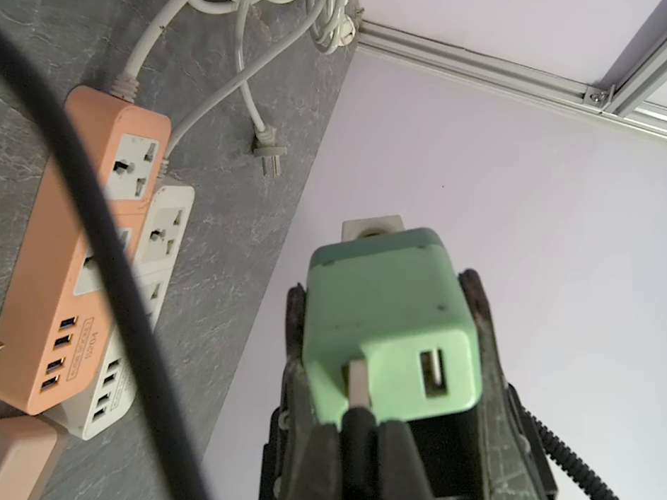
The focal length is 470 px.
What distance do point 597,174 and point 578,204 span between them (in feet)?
0.17

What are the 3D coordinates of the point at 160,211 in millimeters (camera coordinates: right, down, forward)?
(-108, -24, 302)

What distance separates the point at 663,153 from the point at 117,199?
0.75 metres

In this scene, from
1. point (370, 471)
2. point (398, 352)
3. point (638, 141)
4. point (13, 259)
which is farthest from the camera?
point (638, 141)

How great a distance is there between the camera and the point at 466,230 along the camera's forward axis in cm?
71.5

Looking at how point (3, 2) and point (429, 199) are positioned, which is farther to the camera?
point (429, 199)

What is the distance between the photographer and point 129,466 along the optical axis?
1.552ft

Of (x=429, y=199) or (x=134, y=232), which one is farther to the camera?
(x=429, y=199)

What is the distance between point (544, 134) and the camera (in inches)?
27.77

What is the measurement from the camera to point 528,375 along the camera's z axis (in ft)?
2.29

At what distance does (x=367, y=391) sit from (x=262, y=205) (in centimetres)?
47.1

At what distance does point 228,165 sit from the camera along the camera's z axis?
43.6cm

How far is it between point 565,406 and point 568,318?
111 mm

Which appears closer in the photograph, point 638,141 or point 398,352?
point 398,352

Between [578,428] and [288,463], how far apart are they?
69.3 centimetres

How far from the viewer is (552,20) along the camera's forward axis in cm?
56.9

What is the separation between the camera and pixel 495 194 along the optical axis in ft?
2.33

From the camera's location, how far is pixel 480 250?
711 millimetres

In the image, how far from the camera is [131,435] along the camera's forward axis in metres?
0.45

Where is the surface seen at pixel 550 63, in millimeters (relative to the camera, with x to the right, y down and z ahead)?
(320, -257, 663)

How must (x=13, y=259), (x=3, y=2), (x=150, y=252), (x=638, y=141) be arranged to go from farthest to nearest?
1. (x=638, y=141)
2. (x=150, y=252)
3. (x=13, y=259)
4. (x=3, y=2)

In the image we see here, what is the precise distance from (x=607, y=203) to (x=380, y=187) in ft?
1.09

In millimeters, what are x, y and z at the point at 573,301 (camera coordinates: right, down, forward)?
(345, 65, 694)
